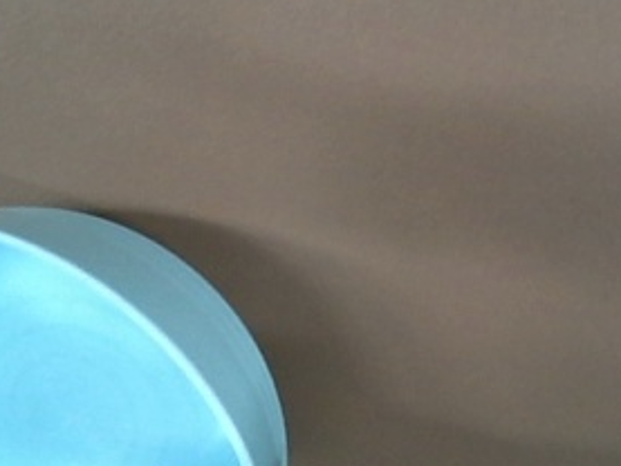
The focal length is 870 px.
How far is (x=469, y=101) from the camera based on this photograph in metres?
0.179

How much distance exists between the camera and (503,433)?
0.200 m

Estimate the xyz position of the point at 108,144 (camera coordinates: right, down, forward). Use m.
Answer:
(-0.044, -0.019, 0.189)

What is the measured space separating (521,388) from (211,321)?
2.96 inches

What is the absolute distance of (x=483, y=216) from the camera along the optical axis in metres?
0.185

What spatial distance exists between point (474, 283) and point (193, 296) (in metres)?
0.062

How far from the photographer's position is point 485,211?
0.607ft

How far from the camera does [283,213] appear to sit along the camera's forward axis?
0.622 feet

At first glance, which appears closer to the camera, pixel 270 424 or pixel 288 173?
pixel 270 424

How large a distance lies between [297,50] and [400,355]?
2.81 inches

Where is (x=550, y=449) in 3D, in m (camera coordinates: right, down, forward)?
(0.055, 0.050, 0.200)

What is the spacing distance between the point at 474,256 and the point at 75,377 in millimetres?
94

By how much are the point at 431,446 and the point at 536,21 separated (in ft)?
0.324

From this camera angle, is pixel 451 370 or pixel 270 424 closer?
pixel 270 424

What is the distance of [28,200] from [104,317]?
0.031 metres

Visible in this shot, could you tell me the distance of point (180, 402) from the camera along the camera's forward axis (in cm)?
19.7

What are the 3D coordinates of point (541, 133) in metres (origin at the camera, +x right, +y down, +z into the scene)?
(0.048, -0.021, 0.179)

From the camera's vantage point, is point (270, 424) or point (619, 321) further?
point (619, 321)

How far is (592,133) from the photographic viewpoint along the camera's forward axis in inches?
7.01

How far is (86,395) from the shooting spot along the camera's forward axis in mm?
201

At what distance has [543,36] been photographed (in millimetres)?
174
